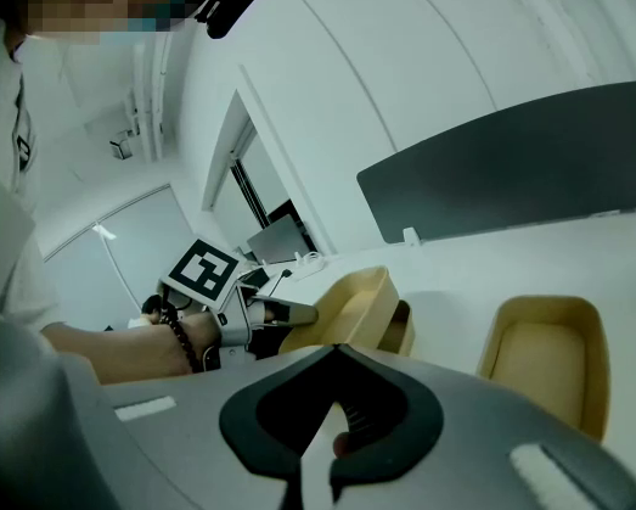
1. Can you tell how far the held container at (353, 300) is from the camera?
0.292 metres
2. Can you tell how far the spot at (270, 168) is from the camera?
1.226 metres
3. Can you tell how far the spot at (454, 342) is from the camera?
0.186 metres
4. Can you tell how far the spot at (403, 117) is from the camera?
0.420 metres
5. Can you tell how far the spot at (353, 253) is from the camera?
0.689 metres
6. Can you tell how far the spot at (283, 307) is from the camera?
0.215 metres
